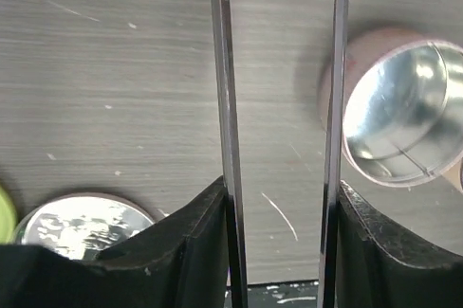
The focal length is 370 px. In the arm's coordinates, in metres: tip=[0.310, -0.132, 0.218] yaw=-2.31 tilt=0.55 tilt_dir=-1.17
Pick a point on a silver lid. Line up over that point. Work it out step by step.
Silver lid: pixel (78, 227)
Spot straight below the gripper: (225, 76)
Gap right in the picture ≈ -0.149 m
Gap up in the picture ≈ -0.142 m
Picture right, in the arm's axes = (cos(yaw), sin(yaw)) = (cos(-2.31), sin(-2.31)) = (-0.674, -0.739)
Picture up, in the arm's axes = (-sin(yaw), cos(yaw)) = (0.739, -0.674)
Move = gap right * picture right + gap up * picture up = -0.149 * (-0.674, -0.739) + (-0.142) * (0.739, -0.674) = (-0.005, 0.206) m
New position = tip + move = (0.310, -0.132) + (-0.005, 0.206) = (0.305, 0.074) m
Length of the move = sqrt((-0.005)^2 + 0.206^2) = 0.206 m
Already lined up (within 0.02 m)? 0.206 >= 0.02, so no
